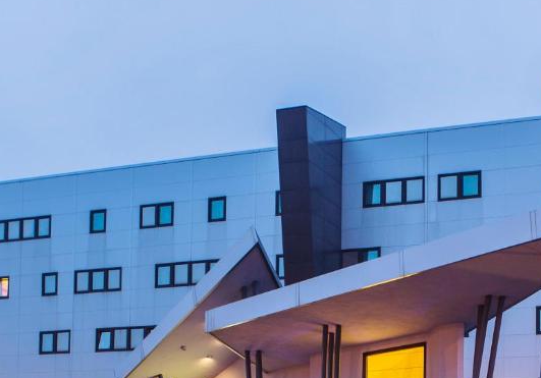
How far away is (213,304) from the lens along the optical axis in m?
28.9

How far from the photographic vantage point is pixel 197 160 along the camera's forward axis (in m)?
48.4

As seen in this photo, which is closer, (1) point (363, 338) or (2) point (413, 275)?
(2) point (413, 275)

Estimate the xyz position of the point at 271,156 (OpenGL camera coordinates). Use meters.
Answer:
(0.05, 1.29, -46.50)

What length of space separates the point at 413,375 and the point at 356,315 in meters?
2.91

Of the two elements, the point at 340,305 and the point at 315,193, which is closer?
the point at 340,305

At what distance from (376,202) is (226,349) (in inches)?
524

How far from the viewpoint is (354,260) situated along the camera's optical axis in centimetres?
4369

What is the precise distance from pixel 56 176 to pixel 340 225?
15.0m

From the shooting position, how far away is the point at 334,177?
4343 cm

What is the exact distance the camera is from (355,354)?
27564mm

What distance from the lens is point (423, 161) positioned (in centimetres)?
4282

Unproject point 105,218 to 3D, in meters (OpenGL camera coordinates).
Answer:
(-7.12, -1.28, -50.75)

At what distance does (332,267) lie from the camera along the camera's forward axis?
42.6 m

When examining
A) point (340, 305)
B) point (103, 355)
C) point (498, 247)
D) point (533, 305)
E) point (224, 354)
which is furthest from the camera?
point (103, 355)

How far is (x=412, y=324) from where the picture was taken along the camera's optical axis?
80.5ft

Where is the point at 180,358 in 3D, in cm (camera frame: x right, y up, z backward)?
(-253, -477, -3295)

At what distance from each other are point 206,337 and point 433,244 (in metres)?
11.6

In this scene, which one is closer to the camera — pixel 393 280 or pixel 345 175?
pixel 393 280

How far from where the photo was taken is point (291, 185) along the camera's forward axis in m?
42.1

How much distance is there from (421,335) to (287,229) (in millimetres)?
16984

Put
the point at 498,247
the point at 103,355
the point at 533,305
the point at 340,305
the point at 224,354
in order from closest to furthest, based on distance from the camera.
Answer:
the point at 498,247 < the point at 340,305 < the point at 224,354 < the point at 533,305 < the point at 103,355

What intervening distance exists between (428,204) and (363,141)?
11.7 ft
